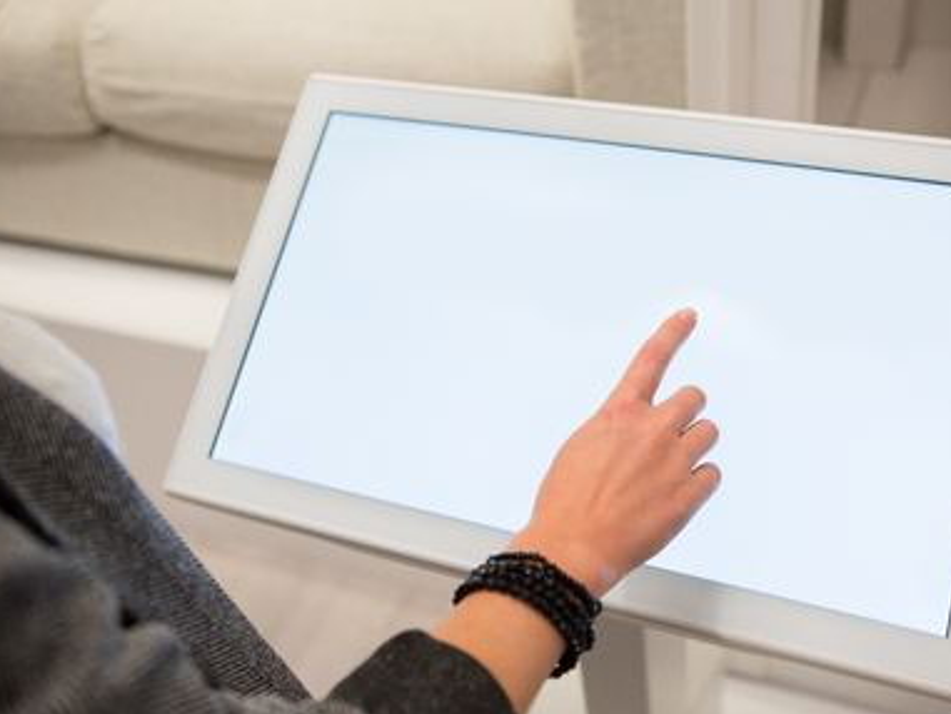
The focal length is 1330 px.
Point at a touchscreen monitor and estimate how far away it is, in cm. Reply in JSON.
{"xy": [552, 303], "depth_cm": 89.5}
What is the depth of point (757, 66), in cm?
117.6
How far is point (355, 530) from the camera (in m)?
0.871
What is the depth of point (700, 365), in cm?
84.9
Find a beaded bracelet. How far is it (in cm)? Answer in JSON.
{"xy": [540, 597], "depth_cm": 69.1}
